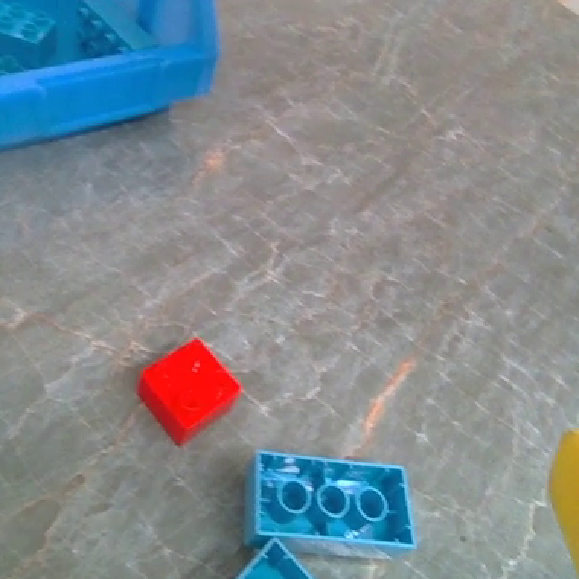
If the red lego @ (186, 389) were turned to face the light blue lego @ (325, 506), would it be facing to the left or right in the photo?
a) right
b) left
a)

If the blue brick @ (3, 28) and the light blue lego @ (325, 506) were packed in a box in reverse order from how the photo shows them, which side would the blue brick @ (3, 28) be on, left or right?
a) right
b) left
a)

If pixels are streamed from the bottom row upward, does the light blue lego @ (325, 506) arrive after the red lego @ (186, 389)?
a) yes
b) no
b)

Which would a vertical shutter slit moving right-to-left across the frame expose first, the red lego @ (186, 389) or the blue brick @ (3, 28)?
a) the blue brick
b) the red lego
b)

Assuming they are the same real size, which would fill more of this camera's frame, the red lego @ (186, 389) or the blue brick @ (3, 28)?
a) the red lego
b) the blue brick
a)

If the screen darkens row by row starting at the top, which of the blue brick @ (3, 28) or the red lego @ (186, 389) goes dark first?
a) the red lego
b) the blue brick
b)

